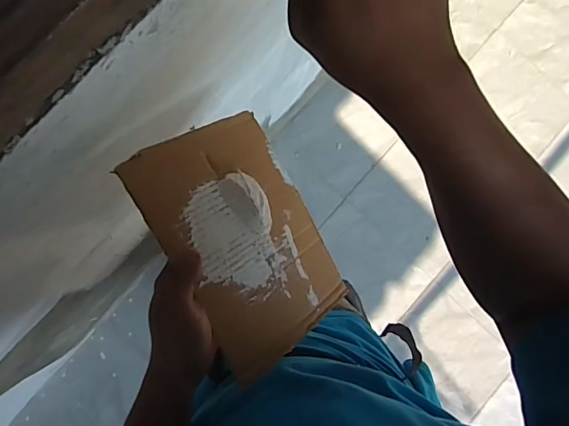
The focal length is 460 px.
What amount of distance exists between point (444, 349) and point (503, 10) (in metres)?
1.115

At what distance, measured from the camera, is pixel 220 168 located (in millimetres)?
472

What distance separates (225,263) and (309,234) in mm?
126

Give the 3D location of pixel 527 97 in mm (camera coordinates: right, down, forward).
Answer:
(780, -371, 1488)

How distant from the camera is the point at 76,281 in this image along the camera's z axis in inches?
28.20

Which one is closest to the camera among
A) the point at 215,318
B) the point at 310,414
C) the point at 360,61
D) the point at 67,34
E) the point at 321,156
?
the point at 360,61

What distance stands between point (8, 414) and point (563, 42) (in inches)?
82.31

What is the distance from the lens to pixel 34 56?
0.291 meters

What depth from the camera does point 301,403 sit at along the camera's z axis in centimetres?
37.5

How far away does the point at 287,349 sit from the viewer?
0.462 metres

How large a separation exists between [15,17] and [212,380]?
14.54 inches

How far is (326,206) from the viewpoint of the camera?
1486 millimetres

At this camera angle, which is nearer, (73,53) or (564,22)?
(73,53)

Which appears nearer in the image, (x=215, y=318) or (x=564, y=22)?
(x=215, y=318)

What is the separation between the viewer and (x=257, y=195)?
0.468 metres

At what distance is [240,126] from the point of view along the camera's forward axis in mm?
508

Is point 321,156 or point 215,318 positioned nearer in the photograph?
point 215,318

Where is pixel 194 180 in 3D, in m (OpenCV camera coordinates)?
(-0.089, -0.032, 0.448)

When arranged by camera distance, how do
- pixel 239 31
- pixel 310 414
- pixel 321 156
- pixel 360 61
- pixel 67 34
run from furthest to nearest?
1. pixel 321 156
2. pixel 239 31
3. pixel 310 414
4. pixel 67 34
5. pixel 360 61

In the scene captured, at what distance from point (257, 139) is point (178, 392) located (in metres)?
0.279

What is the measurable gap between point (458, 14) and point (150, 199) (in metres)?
1.474

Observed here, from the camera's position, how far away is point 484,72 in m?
1.483

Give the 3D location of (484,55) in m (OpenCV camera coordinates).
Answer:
(0.644, -0.506, 1.492)
